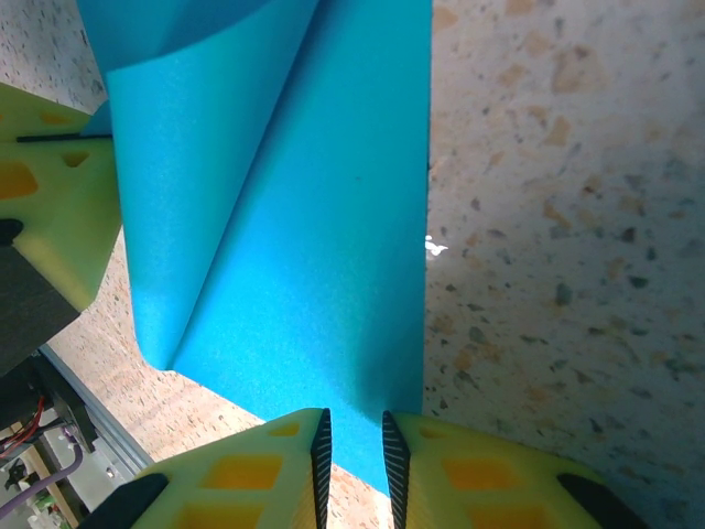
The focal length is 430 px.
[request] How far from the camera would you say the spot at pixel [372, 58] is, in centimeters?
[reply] 6.0cm from the camera.
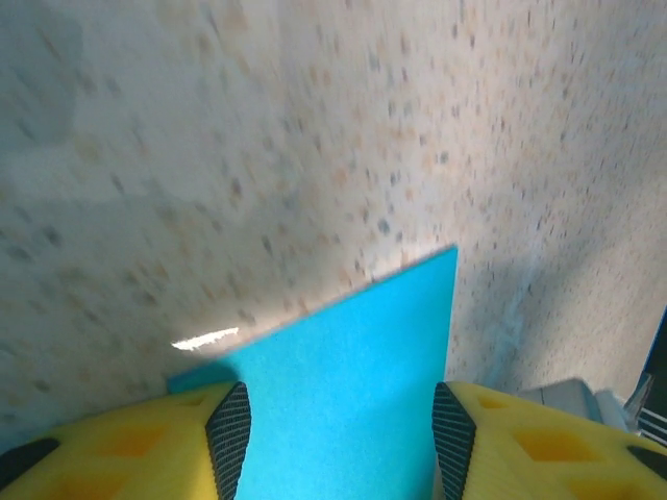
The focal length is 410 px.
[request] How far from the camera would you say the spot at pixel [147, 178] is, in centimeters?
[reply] 6.7cm from the camera.
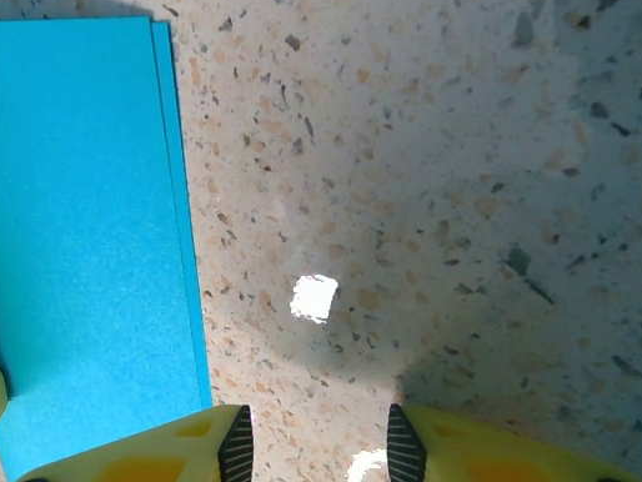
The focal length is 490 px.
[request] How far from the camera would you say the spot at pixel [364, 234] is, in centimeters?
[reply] 8.4cm from the camera.
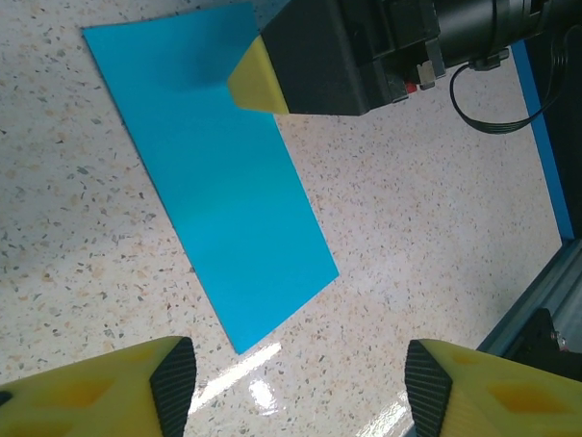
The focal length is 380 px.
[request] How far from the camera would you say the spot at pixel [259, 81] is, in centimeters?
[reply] 17.3cm from the camera.
